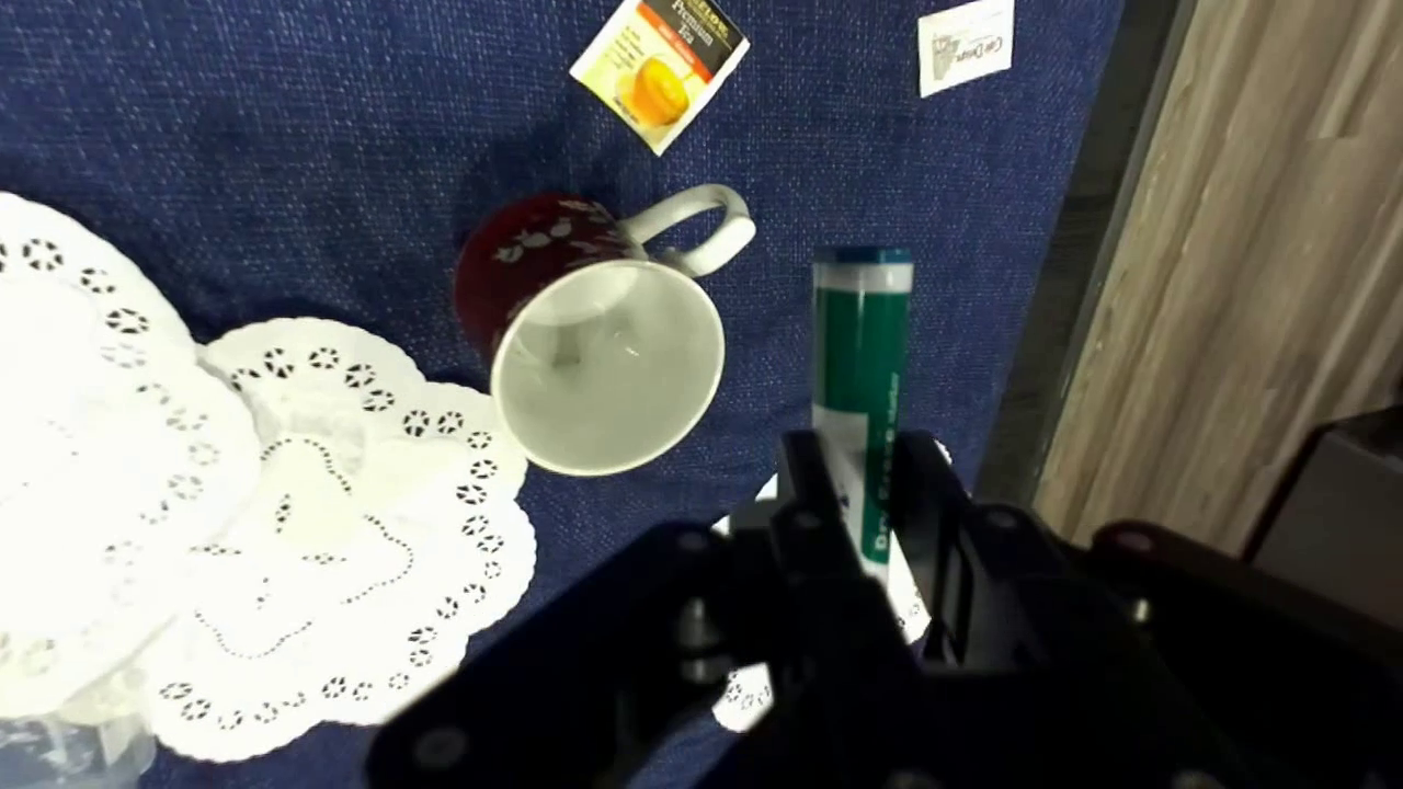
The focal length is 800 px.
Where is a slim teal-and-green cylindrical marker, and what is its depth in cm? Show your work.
Location: (864, 275)
Endpoints: (812, 413), (895, 413)
Apparent size = 895 - 812 = 83 px
Real size ~ 1.6 cm
Distance from the camera = focal length * real size / apparent size = 800 * 1.6 / 83 = 15.4 cm
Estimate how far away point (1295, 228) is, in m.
2.192
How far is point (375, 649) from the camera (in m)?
0.447
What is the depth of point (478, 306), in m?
0.336
